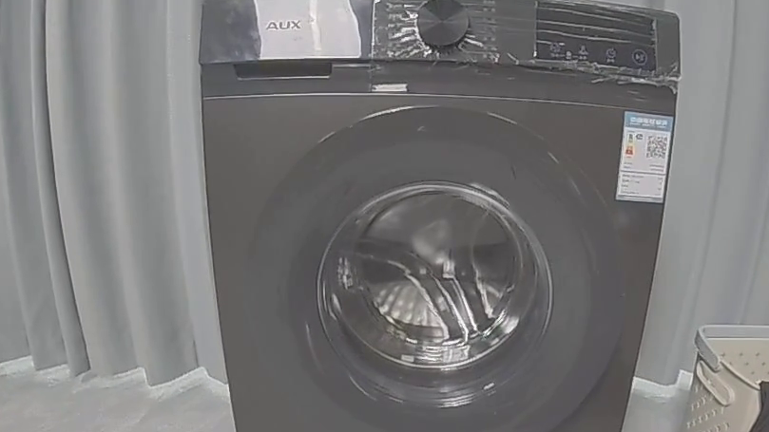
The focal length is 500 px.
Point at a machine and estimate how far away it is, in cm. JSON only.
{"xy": [435, 177], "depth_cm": 57.5}
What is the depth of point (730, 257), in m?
1.207
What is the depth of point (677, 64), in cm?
53.2
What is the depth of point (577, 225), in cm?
57.0
